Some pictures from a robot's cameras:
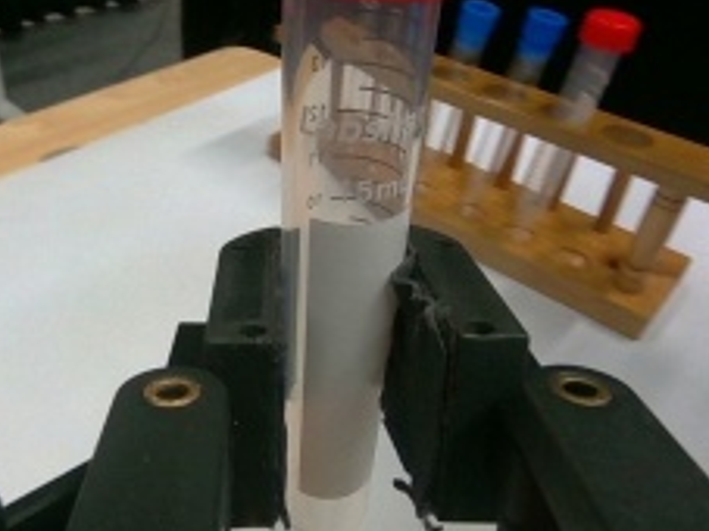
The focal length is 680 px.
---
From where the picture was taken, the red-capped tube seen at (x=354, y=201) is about 2.8 inches away.
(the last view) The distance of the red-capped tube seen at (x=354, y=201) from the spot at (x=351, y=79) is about 0.5 inches.
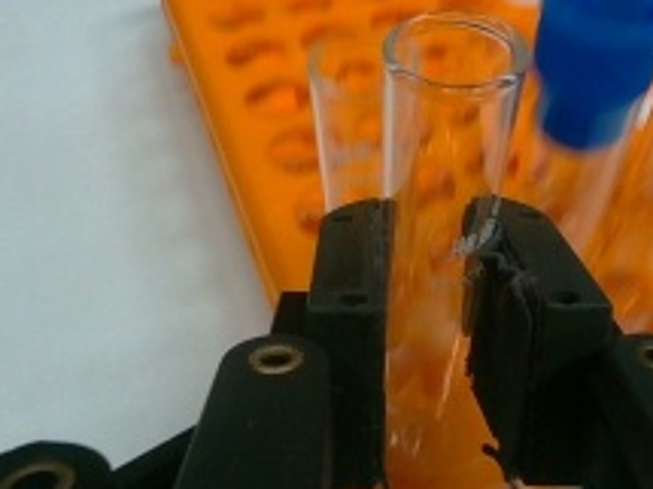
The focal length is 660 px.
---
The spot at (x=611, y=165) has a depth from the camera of 3.4 inches.
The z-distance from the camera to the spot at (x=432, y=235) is 3.1 inches.
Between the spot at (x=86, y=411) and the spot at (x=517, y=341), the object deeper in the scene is the spot at (x=86, y=411).
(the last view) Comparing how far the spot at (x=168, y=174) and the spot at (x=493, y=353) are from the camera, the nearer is the spot at (x=493, y=353).
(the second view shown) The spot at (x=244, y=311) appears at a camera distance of 7.5 inches.
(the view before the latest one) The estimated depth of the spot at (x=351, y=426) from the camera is 3.8 inches.
